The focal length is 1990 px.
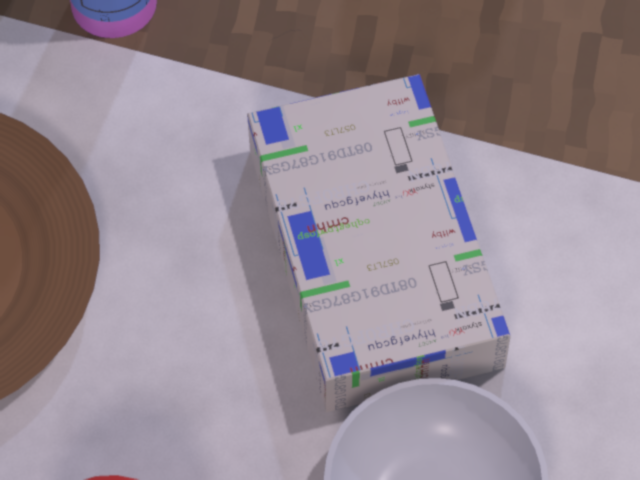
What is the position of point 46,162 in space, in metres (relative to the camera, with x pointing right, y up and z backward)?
(-0.143, 0.041, -1.040)

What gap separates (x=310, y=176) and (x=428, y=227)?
0.217ft

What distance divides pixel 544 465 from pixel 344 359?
0.107 metres

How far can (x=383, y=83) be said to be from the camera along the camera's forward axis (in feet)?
3.389

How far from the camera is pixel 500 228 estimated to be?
3.388ft

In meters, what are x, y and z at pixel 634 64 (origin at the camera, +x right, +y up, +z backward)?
(0.171, 0.096, -1.083)

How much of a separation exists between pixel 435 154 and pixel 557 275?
0.290ft

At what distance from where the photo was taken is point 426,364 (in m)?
0.964

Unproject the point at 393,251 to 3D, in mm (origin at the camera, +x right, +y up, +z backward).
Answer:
(36, -6, -984)

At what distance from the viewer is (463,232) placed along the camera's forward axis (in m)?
0.989

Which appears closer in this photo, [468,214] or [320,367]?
[320,367]

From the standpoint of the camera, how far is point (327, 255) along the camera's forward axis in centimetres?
98.3

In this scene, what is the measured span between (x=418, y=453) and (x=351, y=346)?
0.205 feet

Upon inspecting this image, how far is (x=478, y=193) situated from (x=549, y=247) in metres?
0.048

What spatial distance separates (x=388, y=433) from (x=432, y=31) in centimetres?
24.8

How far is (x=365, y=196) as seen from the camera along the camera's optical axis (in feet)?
3.279

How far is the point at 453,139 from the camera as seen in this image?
41.72 inches

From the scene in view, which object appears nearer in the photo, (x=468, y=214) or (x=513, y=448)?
(x=513, y=448)

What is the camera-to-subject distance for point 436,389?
96.0cm

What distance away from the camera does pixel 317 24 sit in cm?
109.8
